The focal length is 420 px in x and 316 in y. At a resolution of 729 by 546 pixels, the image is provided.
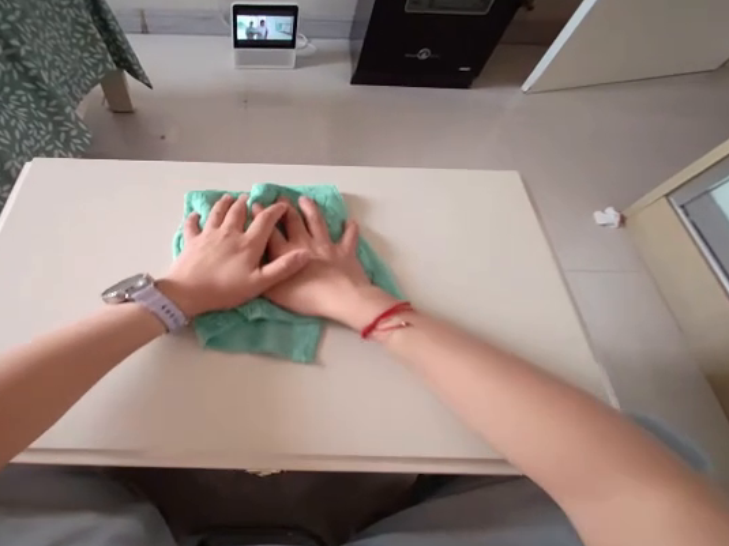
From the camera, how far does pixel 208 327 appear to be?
12.49 inches

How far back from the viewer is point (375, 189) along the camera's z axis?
493 millimetres

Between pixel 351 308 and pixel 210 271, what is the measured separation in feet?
0.379

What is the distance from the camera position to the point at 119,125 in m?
1.253

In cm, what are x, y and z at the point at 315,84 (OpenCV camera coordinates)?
(-18.5, -83.5, 155.7)

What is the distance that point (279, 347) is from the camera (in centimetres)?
32.3

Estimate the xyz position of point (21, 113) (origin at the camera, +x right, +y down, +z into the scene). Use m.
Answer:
(-0.583, -0.368, 0.657)

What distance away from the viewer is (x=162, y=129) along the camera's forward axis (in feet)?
4.112

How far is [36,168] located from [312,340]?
0.386 m

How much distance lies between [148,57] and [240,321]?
162.5cm

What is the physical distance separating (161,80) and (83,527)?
158.7cm

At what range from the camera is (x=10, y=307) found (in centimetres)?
30.5

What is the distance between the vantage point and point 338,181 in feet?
1.601

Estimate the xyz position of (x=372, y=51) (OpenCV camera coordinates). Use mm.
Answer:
(0, -867, 1436)

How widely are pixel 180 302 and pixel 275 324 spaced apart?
81 mm

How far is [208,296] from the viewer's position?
1.022 ft

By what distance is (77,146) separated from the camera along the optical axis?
2.500ft

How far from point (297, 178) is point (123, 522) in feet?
1.609
